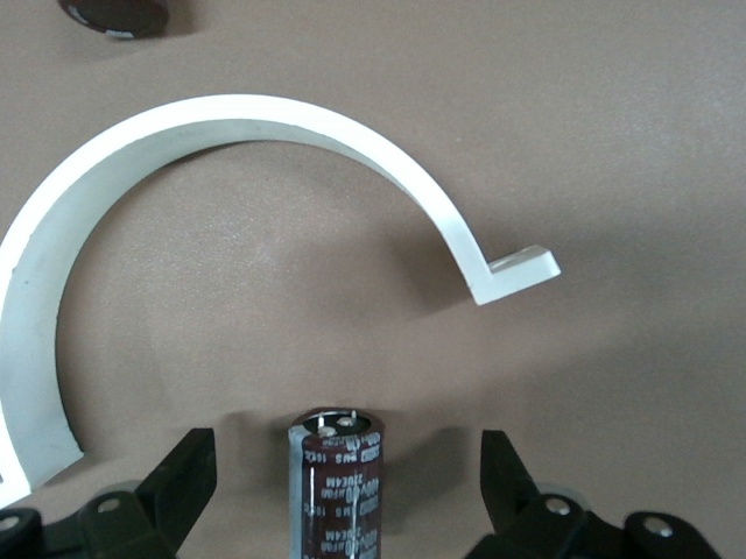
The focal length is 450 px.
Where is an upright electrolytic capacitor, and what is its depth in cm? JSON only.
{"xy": [338, 485], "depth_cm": 13.0}
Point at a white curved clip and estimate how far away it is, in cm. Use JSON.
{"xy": [233, 128], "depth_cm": 13.8}
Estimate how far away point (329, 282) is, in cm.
15.5
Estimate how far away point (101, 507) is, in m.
0.104
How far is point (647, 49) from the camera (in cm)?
14.6
